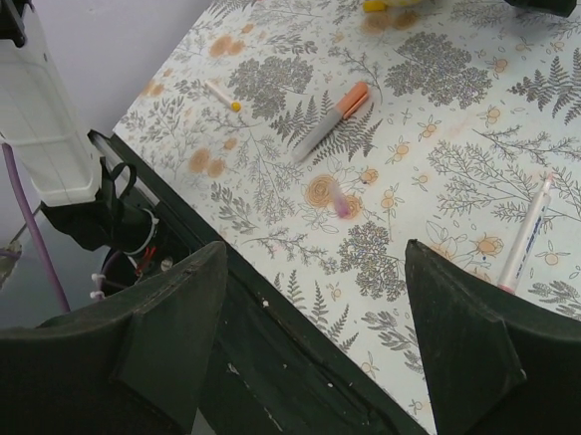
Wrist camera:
If you scanned the image starting at its left edge, which would you reach last, the pale pen at (526,230) or the orange cap at (353,100)?
the pale pen
After releasing the orange cap at (353,100), which way in the camera image should the wrist move to get to the pale pen at (526,230), right or left?
right
